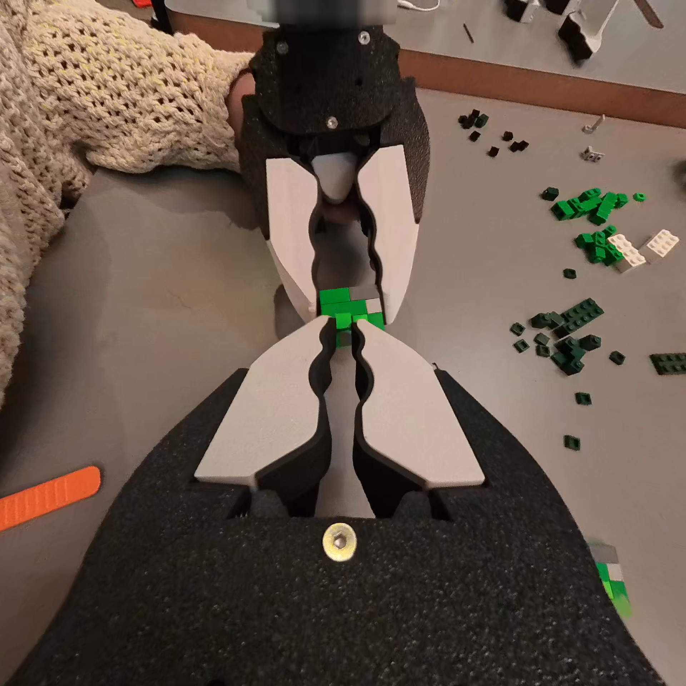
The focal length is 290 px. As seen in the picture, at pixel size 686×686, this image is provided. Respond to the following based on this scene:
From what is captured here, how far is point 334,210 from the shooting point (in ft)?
0.67

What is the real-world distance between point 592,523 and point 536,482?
17.4cm

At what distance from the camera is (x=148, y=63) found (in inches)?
7.99

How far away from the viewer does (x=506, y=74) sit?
1.029 ft

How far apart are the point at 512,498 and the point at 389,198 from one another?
0.14 m

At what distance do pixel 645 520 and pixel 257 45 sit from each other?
20.70 inches

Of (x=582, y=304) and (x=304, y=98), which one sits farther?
(x=582, y=304)

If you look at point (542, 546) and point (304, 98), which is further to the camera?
point (304, 98)

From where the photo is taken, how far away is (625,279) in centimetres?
24.8

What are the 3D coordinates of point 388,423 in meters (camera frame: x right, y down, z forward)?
(0.012, 0.021, 0.076)

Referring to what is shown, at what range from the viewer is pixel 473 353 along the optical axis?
0.692ft

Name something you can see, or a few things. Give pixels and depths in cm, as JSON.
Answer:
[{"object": "panel", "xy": [345, 301], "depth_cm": 15.4}]

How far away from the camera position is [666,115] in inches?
13.09

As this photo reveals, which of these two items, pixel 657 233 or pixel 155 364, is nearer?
pixel 155 364

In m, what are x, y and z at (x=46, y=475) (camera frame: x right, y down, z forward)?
(-0.166, 0.074, 0.161)

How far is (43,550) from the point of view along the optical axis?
0.486 ft

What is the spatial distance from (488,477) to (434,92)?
1.382ft

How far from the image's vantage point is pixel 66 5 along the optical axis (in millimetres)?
199
